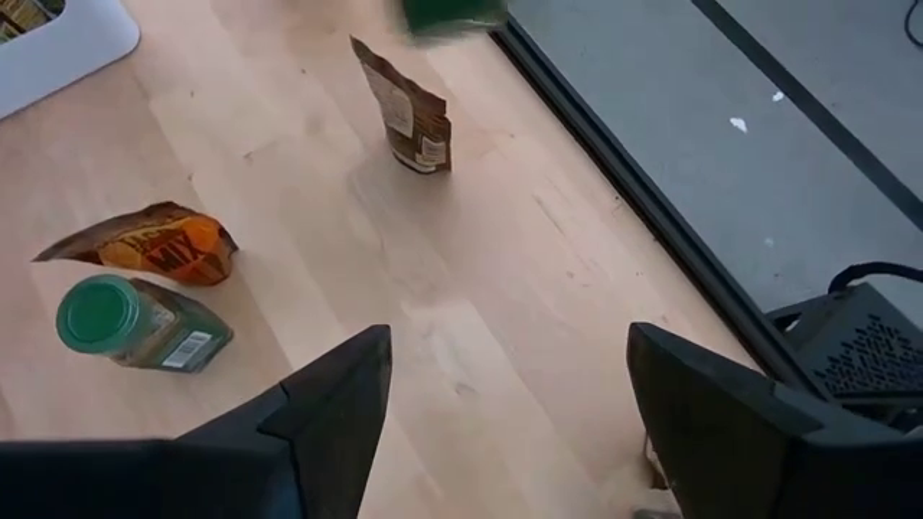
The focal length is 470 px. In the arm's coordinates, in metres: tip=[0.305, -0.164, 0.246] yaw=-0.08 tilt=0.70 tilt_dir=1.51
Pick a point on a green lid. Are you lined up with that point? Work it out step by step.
Green lid: at (101, 309)
Spot straight below the gripper: (483, 398)
Offset right in the image ~ -0.214 m
Offset up in the image ~ 0.042 m
Image right, in the arm's axes = (cos(yaw), sin(yaw)) = (cos(-0.08), sin(-0.08)) = (0.997, -0.080)
Image up, in the arm's axes = (-sin(yaw), cos(yaw)) = (0.080, 0.997)
Move = offset right * image right + offset up * image up = -0.214 * (0.997, -0.080) + 0.042 * (0.080, 0.997) = (-0.210, 0.059) m
Goal = tip + move = (0.305, -0.164) + (-0.210, 0.059) = (0.095, -0.105) m
Distance to move = sqrt((-0.210)**2 + 0.059**2) = 0.218 m
Lined up (within 0.02 m)? 0.218 >= 0.02, so no
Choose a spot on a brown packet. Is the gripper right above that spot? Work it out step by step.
Brown packet: at (418, 127)
Spot straight below the gripper: (483, 398)
Offset right in the image ~ -0.046 m
Offset up in the image ~ 0.187 m
Image right, in the arm's axes = (cos(yaw), sin(yaw)) = (cos(-0.08), sin(-0.08)) = (0.997, -0.080)
Image up, in the arm's axes = (-sin(yaw), cos(yaw)) = (0.080, 0.997)
Move = offset right * image right + offset up * image up = -0.046 * (0.997, -0.080) + 0.187 * (0.080, 0.997) = (-0.031, 0.190) m
Goal = tip + move = (0.305, -0.164) + (-0.031, 0.190) = (0.274, 0.026) m
Distance to move = sqrt((-0.031)**2 + 0.190**2) = 0.193 m
Lined up (within 0.02 m)? 0.193 >= 0.02, so no
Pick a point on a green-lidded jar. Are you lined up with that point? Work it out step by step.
Green-lidded jar: at (130, 322)
Spot straight below the gripper: (483, 398)
Offset right in the image ~ -0.196 m
Offset up in the image ~ 0.034 m
Image right, in the arm's axes = (cos(yaw), sin(yaw)) = (cos(-0.08), sin(-0.08)) = (0.997, -0.080)
Image up, in the arm's axes = (-sin(yaw), cos(yaw)) = (0.080, 0.997)
Move = offset right * image right + offset up * image up = -0.196 * (0.997, -0.080) + 0.034 * (0.080, 0.997) = (-0.193, 0.050) m
Goal = tip + move = (0.305, -0.164) + (-0.193, 0.050) = (0.112, -0.114) m
Distance to move = sqrt((-0.193)**2 + 0.050**2) = 0.199 m
Lined up (within 0.02 m)? 0.199 >= 0.02, so no
